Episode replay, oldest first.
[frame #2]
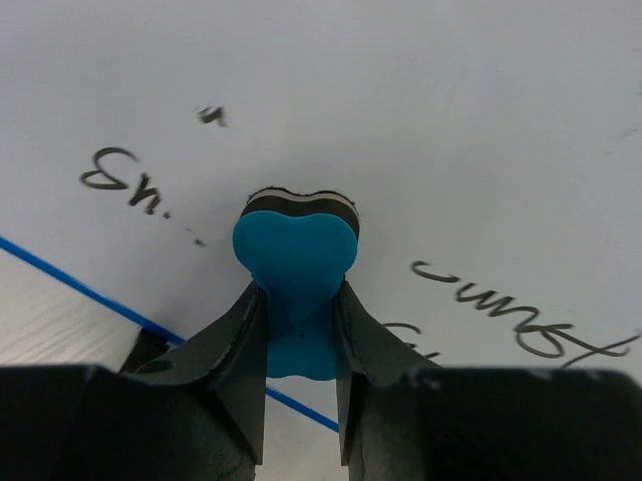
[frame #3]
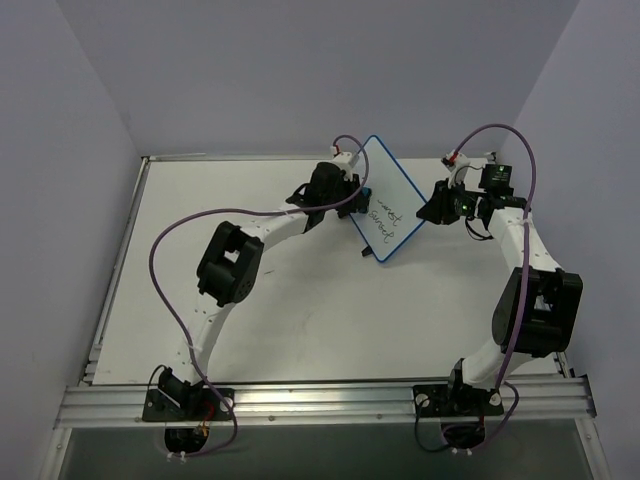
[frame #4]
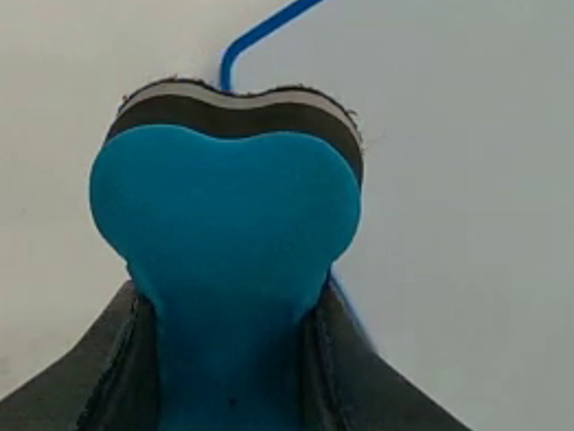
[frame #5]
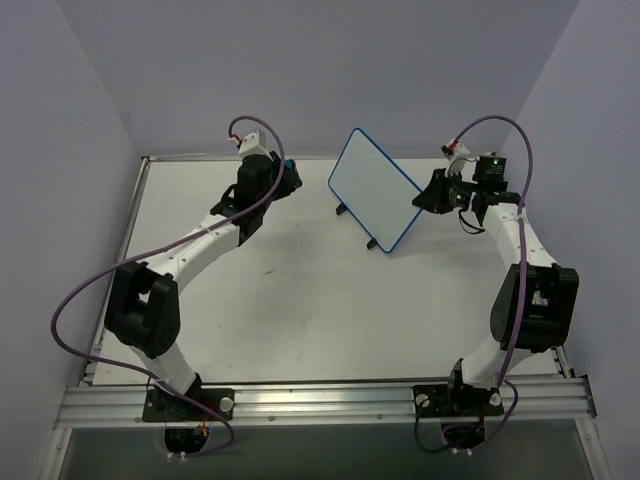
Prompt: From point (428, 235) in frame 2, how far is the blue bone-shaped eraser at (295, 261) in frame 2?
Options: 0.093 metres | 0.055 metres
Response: 0.055 metres

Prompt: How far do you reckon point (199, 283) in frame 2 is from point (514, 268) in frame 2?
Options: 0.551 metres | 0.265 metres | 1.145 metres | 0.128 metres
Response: 0.128 metres

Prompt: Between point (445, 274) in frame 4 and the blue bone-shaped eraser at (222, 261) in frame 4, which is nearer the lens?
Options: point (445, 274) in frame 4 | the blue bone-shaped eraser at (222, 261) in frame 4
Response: the blue bone-shaped eraser at (222, 261) in frame 4

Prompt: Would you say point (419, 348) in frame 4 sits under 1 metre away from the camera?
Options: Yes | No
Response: Yes

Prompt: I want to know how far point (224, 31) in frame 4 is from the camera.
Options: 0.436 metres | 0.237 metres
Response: 0.436 metres

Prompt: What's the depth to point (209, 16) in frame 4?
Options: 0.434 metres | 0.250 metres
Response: 0.434 metres

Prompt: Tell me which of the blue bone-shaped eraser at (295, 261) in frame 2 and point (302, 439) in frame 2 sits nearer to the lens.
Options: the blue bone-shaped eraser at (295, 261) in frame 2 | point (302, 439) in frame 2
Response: the blue bone-shaped eraser at (295, 261) in frame 2

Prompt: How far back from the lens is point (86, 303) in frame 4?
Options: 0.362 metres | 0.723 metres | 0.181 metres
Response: 0.362 metres

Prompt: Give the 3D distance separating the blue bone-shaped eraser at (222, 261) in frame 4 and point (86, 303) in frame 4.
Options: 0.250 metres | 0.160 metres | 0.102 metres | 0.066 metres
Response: 0.250 metres

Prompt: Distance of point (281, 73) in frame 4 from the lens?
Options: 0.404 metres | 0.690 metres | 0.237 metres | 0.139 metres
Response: 0.404 metres

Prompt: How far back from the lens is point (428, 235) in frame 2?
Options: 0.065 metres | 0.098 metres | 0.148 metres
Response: 0.148 metres

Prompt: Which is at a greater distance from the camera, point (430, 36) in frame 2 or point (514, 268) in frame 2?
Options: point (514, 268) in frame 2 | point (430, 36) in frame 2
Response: point (514, 268) in frame 2

